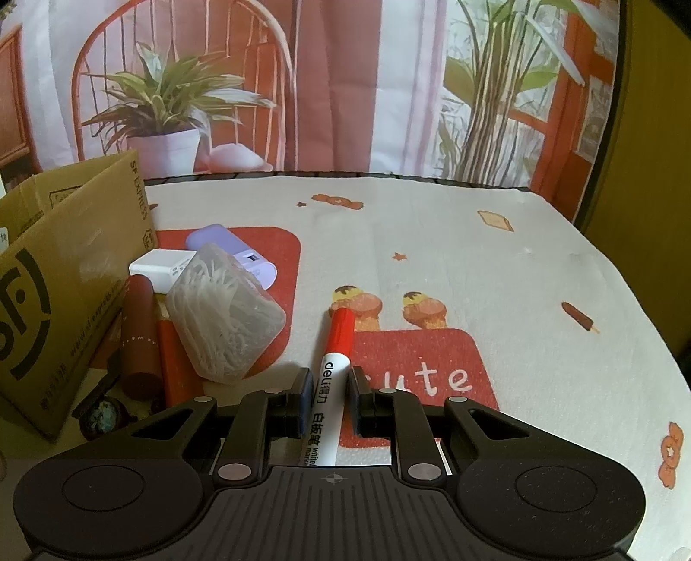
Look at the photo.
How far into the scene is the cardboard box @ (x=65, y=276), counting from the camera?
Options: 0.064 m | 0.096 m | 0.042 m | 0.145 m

0.145 m

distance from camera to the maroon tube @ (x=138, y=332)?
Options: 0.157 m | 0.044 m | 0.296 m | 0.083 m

0.157 m

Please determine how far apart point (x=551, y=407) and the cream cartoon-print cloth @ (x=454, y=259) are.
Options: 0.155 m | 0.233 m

0.155 m

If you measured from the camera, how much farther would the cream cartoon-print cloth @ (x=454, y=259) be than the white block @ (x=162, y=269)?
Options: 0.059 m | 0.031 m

0.059 m

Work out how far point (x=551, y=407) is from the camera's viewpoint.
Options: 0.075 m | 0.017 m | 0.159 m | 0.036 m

0.159 m

